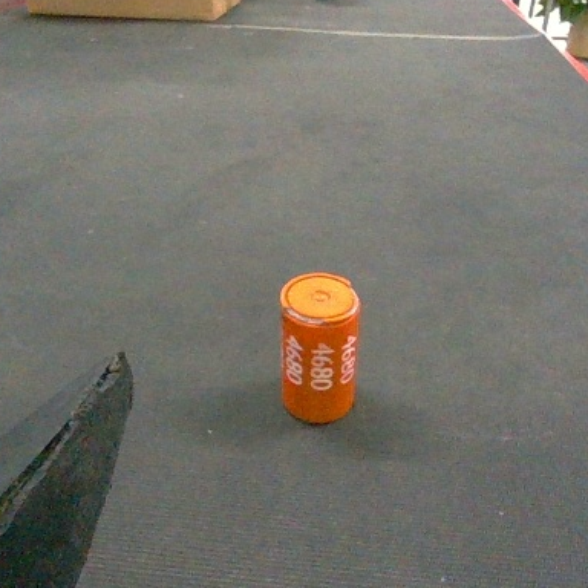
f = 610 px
> What's the horizontal offset of the orange cap at (317, 348) from the tool tip in this view? Use a full sentence.
The TCP must translate sideways to align with the orange cap at (317, 348), by 0.4 centimetres to the left.
> How far does the hand have to reach forward to get level with the orange cap at (317, 348)? Use a full sentence.
Along where the gripper points, the separation between its tips and the orange cap at (317, 348) is 18.2 centimetres.
